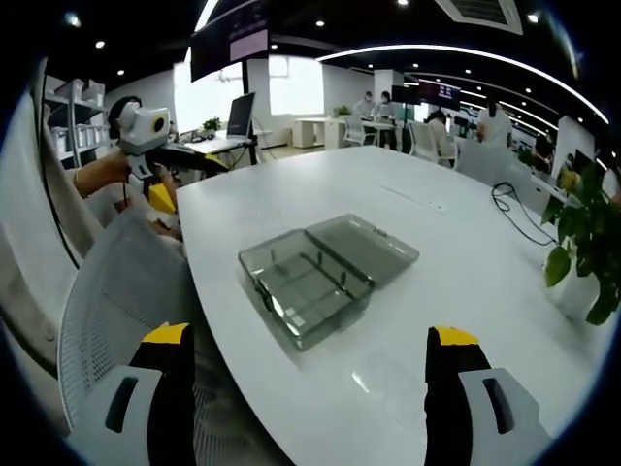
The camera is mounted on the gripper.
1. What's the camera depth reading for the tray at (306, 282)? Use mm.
298mm.
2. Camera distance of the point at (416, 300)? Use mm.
257mm.
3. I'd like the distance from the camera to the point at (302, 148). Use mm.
4506mm.
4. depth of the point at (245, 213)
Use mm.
480mm.
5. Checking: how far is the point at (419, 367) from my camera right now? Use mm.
176mm.
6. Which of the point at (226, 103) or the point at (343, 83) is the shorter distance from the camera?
The point at (226, 103).
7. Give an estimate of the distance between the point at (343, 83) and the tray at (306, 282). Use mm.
6325mm.
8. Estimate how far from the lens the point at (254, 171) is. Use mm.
773mm.
